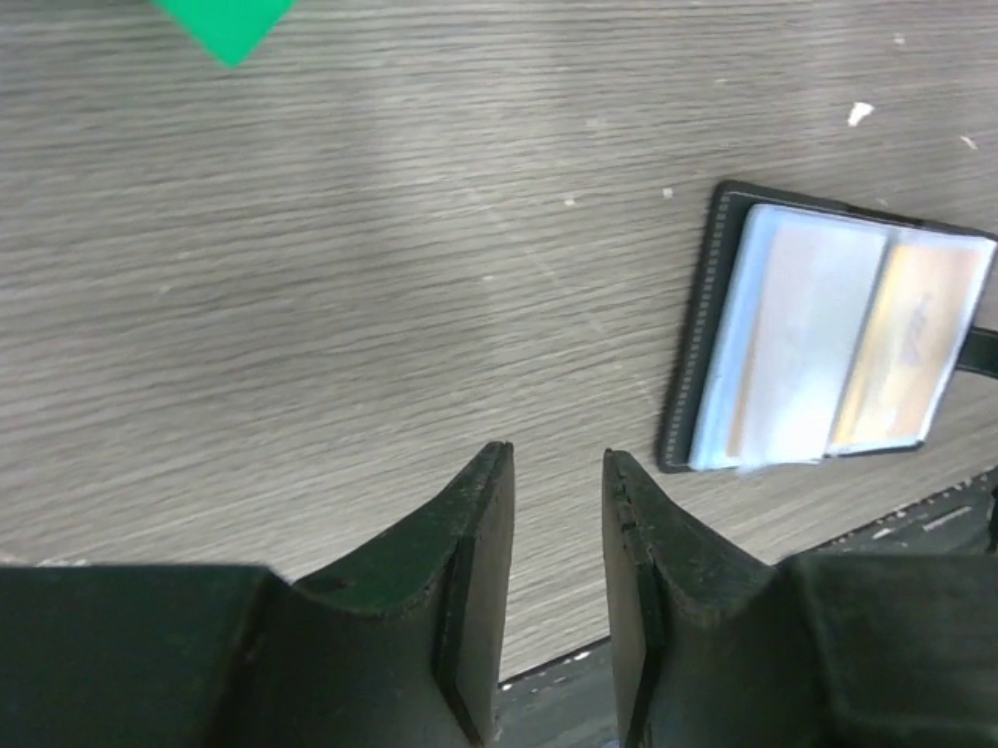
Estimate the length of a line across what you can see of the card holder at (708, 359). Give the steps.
Real size ~ 10.1 cm
Edge pixels: (845, 455), (894, 215)
Size in the image = sqrt((894 - 845)**2 + (455 - 215)**2) = 245 px
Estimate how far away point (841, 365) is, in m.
0.267
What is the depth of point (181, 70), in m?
0.145
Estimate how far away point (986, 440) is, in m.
0.354
